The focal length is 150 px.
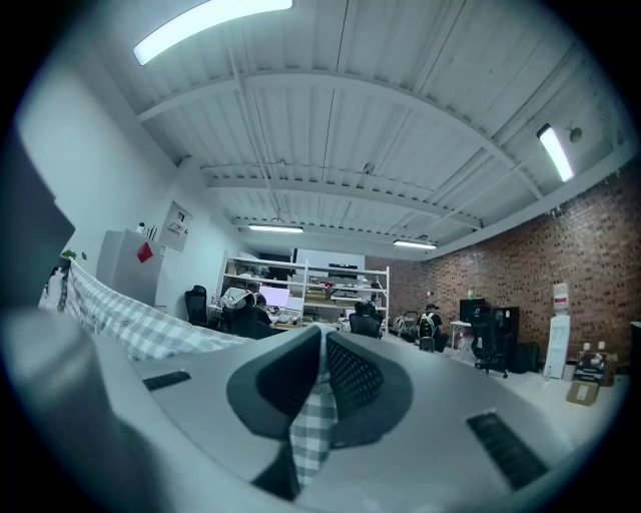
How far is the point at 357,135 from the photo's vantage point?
4.456 feet

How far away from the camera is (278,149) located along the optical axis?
63.78 inches

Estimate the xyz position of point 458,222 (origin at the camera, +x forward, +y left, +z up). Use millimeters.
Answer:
(2337, -2681, 639)

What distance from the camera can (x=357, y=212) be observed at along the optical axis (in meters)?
2.938

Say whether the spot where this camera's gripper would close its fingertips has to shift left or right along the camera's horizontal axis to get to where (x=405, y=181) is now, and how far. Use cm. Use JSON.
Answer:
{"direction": "right", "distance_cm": 121.6}

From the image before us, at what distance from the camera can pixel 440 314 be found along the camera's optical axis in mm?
3281

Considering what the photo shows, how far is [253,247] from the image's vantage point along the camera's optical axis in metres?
4.767

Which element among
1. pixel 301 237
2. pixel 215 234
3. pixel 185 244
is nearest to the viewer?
pixel 185 244

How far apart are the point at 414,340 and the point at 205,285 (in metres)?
5.259

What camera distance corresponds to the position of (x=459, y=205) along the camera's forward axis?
6.946ft

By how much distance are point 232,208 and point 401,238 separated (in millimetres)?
4324

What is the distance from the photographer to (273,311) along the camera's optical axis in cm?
264.7

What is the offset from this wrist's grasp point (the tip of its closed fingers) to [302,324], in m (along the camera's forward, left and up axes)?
(2.819, 0.406, -1.379)

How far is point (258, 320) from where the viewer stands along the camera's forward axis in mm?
1685

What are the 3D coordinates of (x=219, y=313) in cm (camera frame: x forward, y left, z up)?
(264.0, 214.3, -120.7)

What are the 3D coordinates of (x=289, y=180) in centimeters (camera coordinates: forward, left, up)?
(216.0, 51.3, 115.6)

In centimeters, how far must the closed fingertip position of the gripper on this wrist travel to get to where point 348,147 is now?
196.2

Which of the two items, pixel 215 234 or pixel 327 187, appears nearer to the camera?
pixel 327 187

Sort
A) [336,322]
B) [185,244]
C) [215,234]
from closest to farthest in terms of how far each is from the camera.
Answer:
1. [185,244]
2. [215,234]
3. [336,322]

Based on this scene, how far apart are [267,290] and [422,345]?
3.279 m

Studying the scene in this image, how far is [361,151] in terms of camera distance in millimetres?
1564

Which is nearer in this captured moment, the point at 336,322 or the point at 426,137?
the point at 426,137

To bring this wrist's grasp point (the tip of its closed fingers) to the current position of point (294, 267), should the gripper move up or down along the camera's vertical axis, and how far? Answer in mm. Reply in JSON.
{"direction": "down", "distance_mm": 225}

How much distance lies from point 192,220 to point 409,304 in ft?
20.344

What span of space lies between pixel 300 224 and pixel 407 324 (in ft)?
14.264

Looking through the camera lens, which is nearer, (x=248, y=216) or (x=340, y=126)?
(x=340, y=126)

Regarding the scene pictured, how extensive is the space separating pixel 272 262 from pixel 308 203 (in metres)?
1.550
